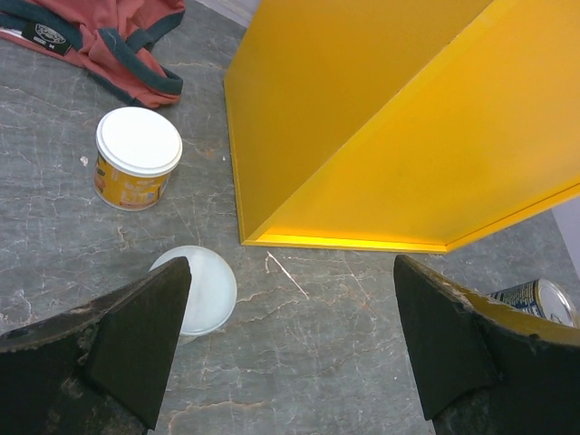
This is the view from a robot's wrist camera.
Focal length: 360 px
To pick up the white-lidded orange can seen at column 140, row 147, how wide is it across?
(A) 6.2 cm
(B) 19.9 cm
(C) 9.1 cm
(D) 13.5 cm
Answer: (A) 6.2 cm
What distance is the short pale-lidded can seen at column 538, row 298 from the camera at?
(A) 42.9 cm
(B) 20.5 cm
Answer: (A) 42.9 cm
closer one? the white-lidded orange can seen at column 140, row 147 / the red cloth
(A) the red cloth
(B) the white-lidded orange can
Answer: (B) the white-lidded orange can
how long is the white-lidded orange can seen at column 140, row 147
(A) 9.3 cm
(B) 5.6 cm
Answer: (A) 9.3 cm
